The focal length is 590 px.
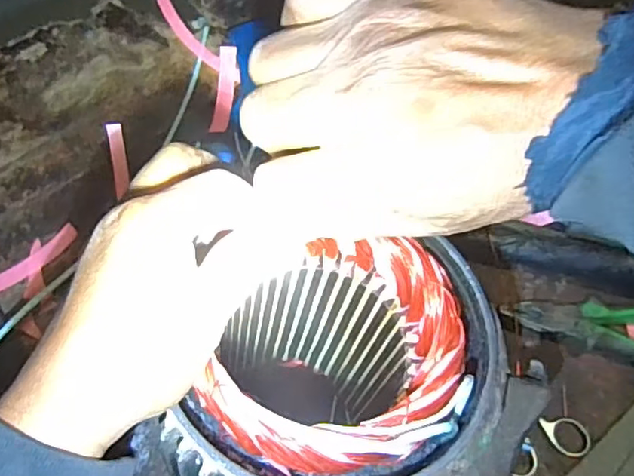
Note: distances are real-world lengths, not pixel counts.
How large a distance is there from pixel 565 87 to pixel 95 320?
0.188 meters

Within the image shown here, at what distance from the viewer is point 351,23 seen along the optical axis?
22.7 centimetres

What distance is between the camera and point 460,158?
8.73 inches

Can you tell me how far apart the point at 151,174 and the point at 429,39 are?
13.5cm

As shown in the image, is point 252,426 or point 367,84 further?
point 252,426

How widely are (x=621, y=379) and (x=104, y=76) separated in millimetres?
613

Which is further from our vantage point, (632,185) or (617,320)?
(617,320)

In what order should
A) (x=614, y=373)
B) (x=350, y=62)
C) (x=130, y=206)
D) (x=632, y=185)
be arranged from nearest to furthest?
(x=632, y=185), (x=350, y=62), (x=130, y=206), (x=614, y=373)

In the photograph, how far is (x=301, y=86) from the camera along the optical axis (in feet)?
0.754

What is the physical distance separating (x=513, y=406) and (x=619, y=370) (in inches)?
9.95

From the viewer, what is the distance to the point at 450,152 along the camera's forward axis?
0.221 meters

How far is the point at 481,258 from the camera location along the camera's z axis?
0.581 m

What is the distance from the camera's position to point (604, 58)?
208mm

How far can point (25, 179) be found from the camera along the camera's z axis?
590 mm

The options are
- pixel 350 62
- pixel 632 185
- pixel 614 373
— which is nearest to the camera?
pixel 632 185

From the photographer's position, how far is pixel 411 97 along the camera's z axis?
0.215 meters

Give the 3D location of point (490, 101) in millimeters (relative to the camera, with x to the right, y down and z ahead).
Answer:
(57, -45, 215)

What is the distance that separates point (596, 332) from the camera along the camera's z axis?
54.3 cm

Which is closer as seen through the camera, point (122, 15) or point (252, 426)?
point (252, 426)

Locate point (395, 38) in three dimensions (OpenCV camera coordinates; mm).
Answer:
(25, -68, 218)

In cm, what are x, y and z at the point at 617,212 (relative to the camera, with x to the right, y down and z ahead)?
(9.5, -0.7, 20.8)

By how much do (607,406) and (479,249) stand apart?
0.559 ft

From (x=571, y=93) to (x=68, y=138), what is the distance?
543mm
